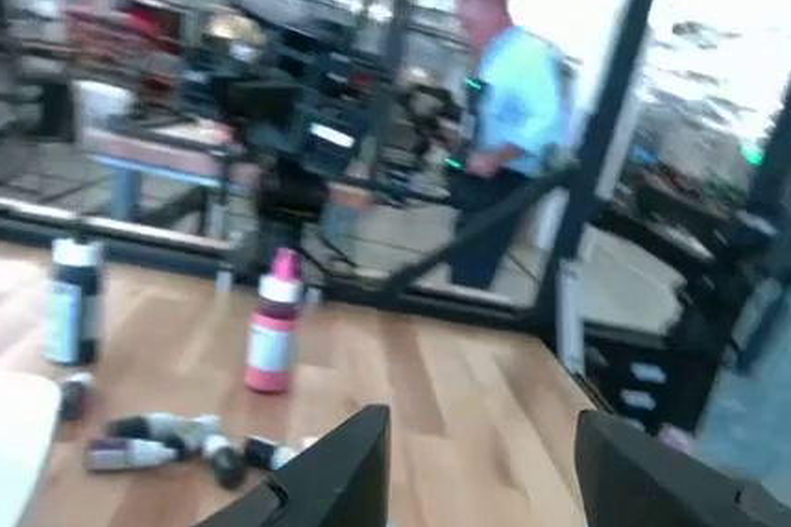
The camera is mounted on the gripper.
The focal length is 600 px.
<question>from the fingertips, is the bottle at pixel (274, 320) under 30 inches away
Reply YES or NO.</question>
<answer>YES.</answer>
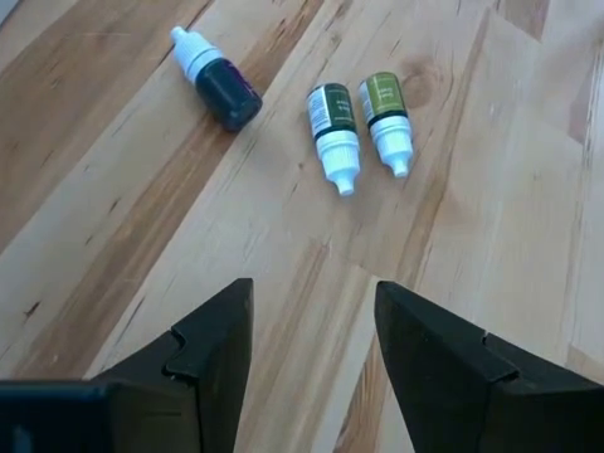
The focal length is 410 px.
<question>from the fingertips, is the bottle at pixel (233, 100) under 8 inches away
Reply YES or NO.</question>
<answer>YES.</answer>
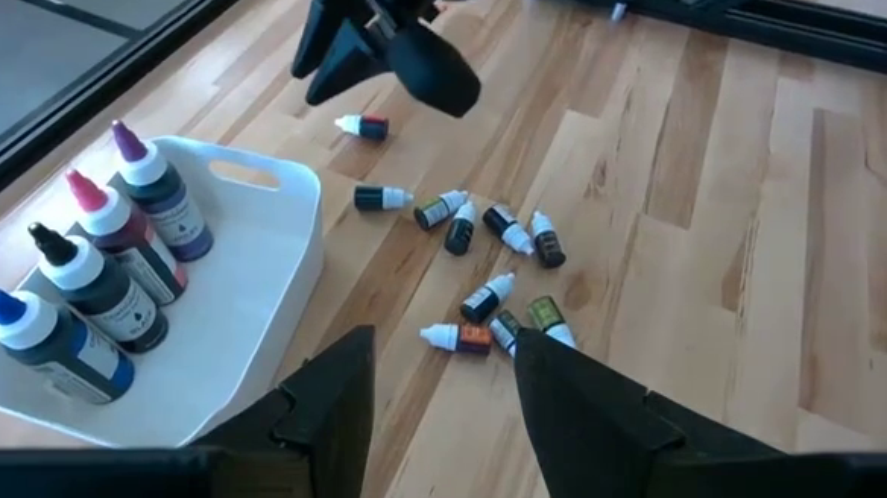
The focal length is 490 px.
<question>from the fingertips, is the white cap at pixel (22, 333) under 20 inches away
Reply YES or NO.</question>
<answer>YES.</answer>
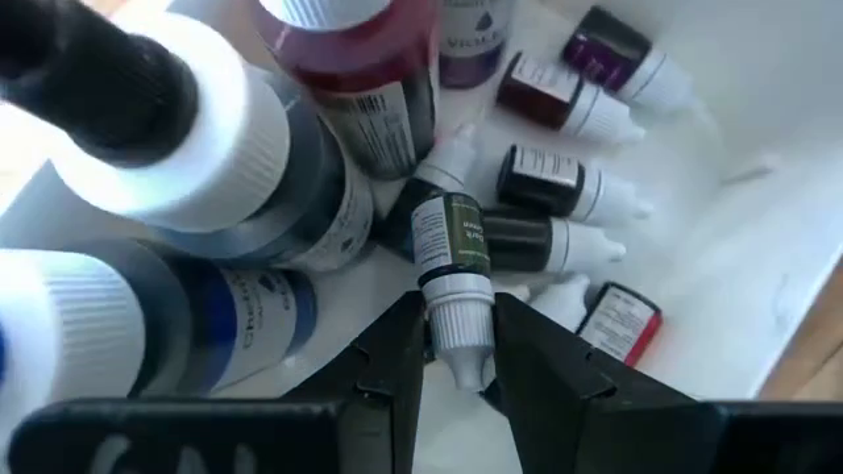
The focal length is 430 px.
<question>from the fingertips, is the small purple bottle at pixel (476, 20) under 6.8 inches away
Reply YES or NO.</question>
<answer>YES.</answer>
